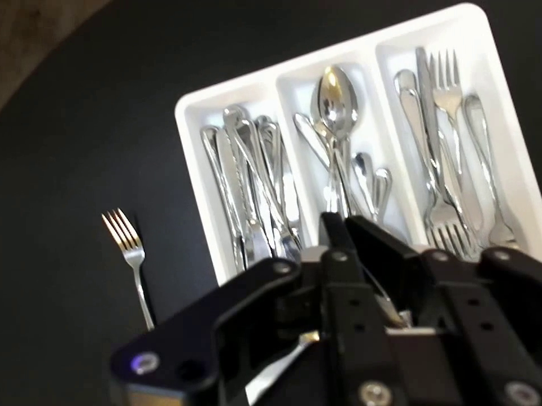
Input: How far is the surface at (38, 241) from me, looking through this camera?
Output: 18.8 inches
Input: Between the divided cutlery tray at (389, 124) and the surface at (375, 213), what's the distance?
Output: 3.4 inches
Input: In this image, is the divided cutlery tray at (389, 124) over 30 inches away from the camera?
Output: no
Input: Depth check: is the surface at (444, 141) in front of the surface at (49, 104) from the camera's point of view?
Output: yes
Input: What's the distance between the surface at (38, 241) and the surface at (178, 223)?
Output: 6.8 inches
